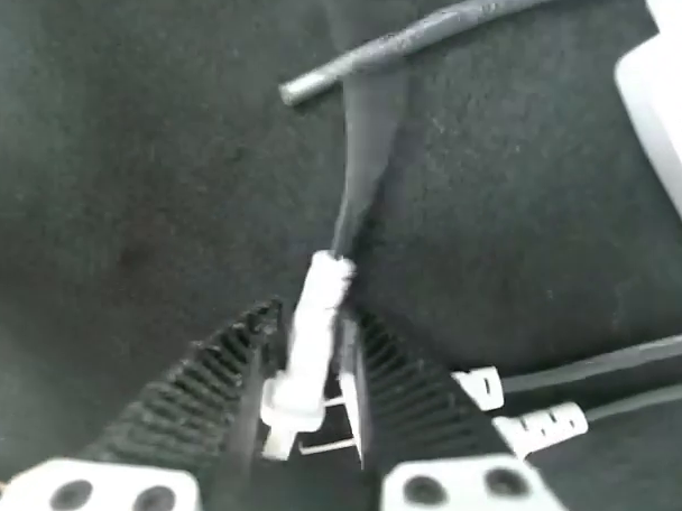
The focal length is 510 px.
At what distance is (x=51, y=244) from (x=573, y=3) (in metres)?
0.133

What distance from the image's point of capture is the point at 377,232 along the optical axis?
12.2cm

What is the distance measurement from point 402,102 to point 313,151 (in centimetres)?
2.2

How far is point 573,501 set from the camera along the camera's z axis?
0.145 m

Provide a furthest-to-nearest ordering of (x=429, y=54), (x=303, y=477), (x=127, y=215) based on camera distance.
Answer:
(x=303, y=477) > (x=127, y=215) > (x=429, y=54)

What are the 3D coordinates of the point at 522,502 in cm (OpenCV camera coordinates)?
(2.6, 3.5, 7.4)

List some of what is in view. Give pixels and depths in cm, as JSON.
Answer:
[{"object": "black cloth tabletop", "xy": [111, 154], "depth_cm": 12.0}]

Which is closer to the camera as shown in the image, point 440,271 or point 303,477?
point 440,271

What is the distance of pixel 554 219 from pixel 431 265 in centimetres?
2.9

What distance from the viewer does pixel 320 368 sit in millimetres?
123

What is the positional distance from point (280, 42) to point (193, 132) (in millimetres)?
29

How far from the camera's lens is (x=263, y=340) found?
11.2 centimetres

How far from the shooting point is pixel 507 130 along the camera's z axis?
0.362ft

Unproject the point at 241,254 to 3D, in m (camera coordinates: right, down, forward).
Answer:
(-0.025, 0.000, 0.127)

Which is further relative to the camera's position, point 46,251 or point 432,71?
point 46,251

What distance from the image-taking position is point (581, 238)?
0.117m

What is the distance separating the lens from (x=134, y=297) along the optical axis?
135mm

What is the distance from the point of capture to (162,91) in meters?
0.114
